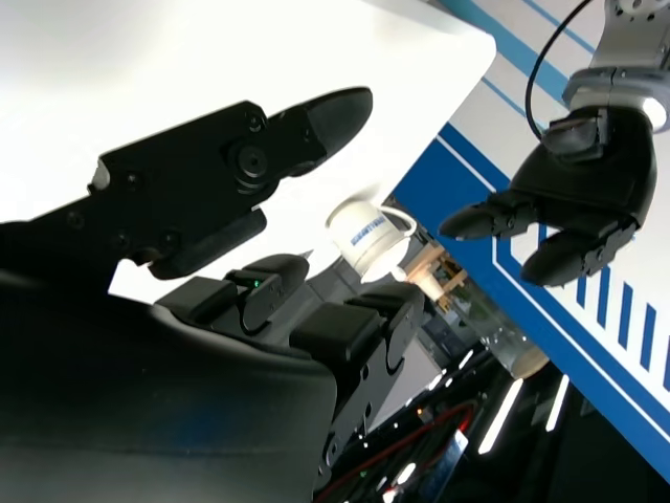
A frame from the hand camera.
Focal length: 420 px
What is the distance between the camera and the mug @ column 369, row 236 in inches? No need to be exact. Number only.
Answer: 21
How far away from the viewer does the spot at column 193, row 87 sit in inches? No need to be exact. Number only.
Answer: 10
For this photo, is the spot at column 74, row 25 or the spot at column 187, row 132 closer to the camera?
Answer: spot at column 187, row 132
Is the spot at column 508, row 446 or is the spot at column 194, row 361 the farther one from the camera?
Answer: spot at column 508, row 446
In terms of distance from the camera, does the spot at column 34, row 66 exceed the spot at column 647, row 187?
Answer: Nope
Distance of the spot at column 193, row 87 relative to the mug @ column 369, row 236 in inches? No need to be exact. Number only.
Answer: 13
